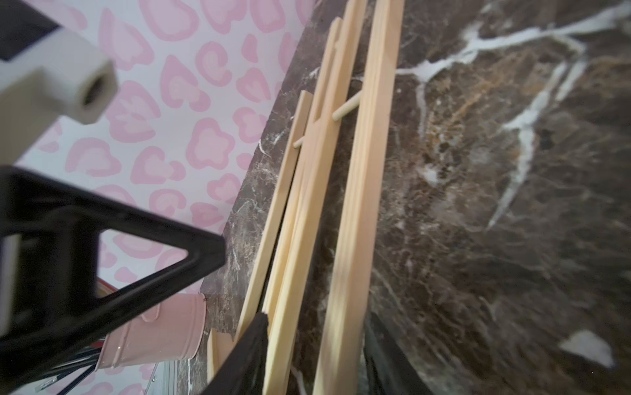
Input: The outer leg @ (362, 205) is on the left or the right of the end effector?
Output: right
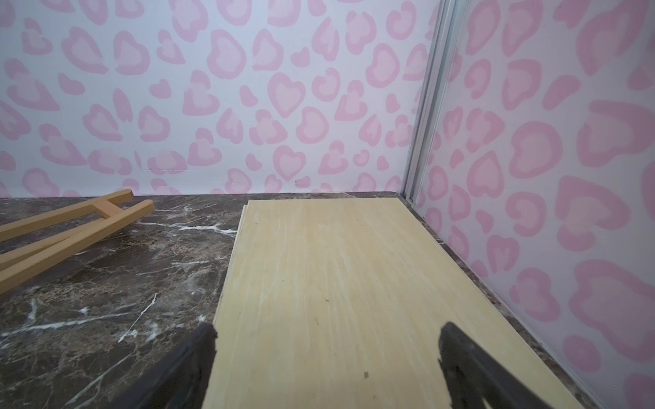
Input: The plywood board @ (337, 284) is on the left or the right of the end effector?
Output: right
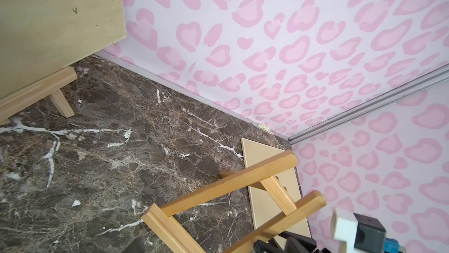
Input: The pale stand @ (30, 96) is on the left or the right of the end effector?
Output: left
